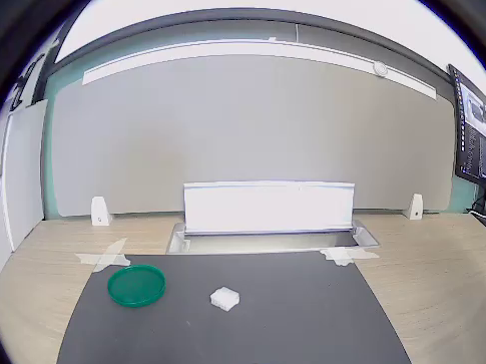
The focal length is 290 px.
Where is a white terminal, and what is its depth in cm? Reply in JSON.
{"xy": [225, 297], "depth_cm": 31.5}
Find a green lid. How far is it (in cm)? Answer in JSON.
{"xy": [136, 286], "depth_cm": 33.0}
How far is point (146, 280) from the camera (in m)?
0.345
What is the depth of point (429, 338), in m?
0.238
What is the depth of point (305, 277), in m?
0.367
